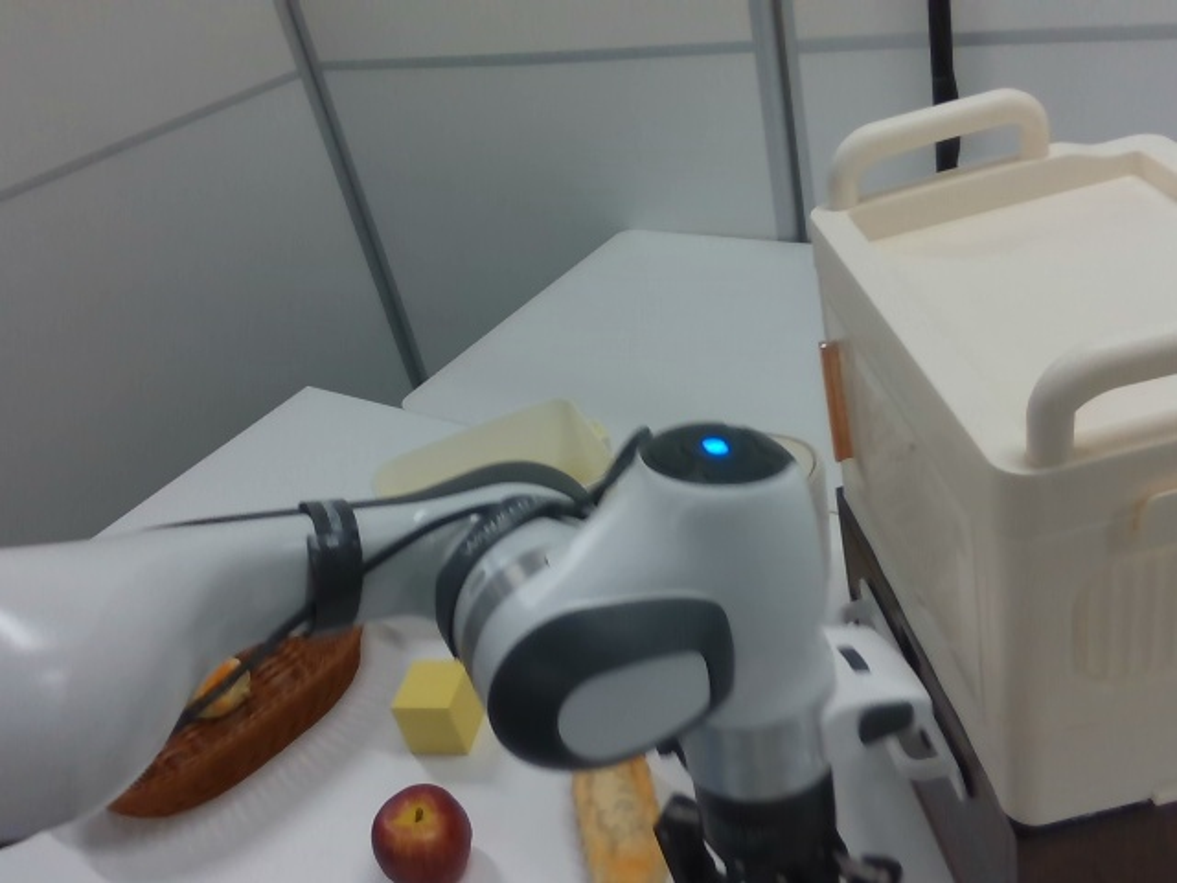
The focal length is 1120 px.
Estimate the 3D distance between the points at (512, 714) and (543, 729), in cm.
1.5
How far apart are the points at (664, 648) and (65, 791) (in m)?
0.23
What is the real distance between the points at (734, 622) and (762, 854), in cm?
15.8
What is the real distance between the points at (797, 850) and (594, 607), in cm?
20.5
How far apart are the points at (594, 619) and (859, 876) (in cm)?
24.5
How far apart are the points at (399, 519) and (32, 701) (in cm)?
20.3
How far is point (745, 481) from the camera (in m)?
0.48
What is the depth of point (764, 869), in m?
0.62
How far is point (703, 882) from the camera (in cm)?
66.8
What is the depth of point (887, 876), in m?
0.59
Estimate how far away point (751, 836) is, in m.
0.57
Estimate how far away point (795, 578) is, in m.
0.50
